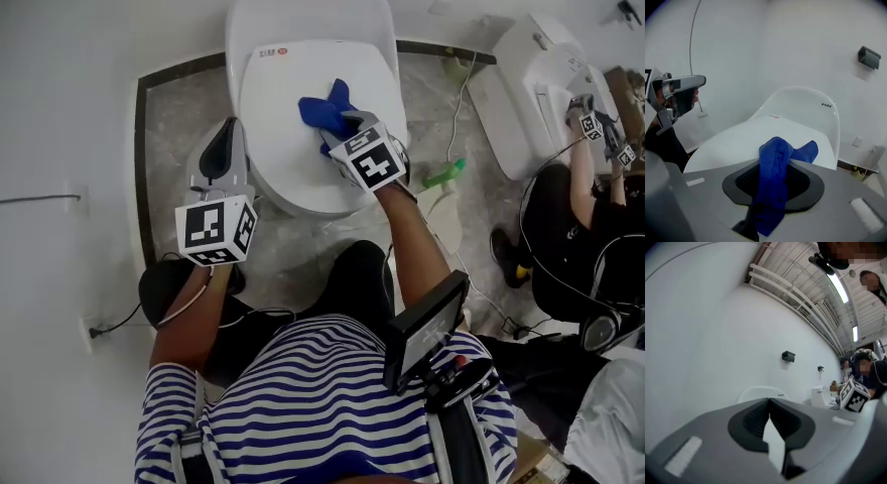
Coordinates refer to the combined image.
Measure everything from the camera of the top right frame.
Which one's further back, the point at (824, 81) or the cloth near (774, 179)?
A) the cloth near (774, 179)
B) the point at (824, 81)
B
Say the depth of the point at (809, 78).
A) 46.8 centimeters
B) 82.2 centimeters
A
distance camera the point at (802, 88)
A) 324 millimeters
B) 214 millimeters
A
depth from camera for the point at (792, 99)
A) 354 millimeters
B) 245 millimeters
A
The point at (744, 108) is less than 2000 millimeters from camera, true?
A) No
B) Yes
B
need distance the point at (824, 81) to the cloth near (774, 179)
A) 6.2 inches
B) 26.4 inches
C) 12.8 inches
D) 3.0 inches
B
